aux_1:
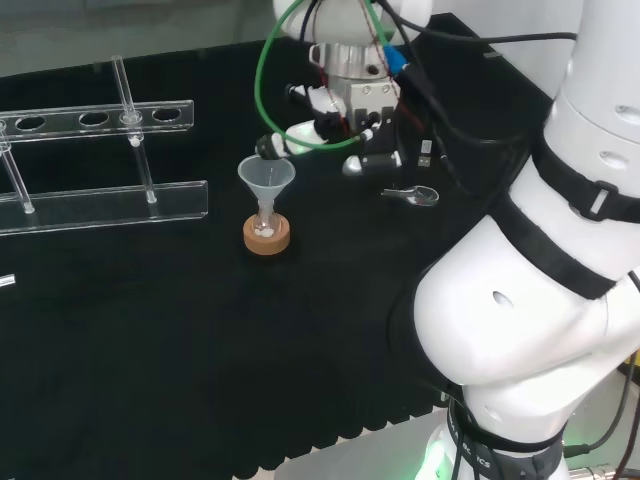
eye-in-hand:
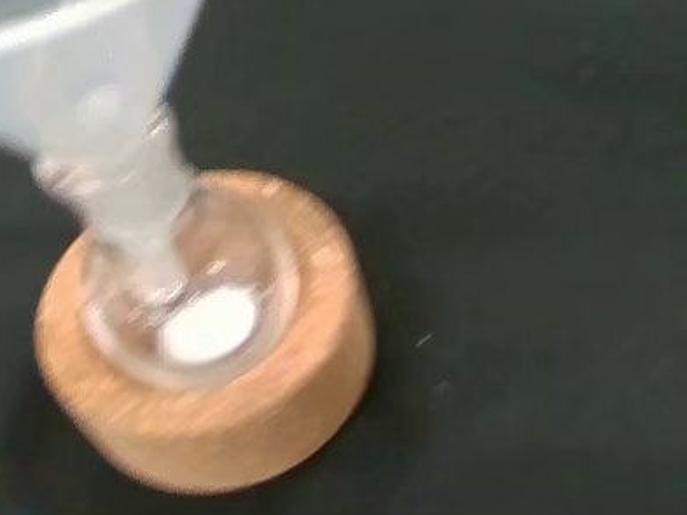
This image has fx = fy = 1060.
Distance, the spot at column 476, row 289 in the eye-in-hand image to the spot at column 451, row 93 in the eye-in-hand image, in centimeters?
7.2

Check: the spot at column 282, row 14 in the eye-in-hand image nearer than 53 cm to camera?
Yes

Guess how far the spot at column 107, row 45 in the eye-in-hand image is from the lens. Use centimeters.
16.2

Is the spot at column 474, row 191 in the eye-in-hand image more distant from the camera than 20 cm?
Yes

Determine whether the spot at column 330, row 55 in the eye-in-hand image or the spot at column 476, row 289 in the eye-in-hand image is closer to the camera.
spot at column 476, row 289 in the eye-in-hand image

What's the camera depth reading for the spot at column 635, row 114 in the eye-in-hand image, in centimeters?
30.4

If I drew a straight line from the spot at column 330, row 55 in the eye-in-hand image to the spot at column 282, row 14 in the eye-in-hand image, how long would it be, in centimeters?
2.8

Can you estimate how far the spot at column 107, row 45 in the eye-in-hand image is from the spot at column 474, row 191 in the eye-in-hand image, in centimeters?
15.4

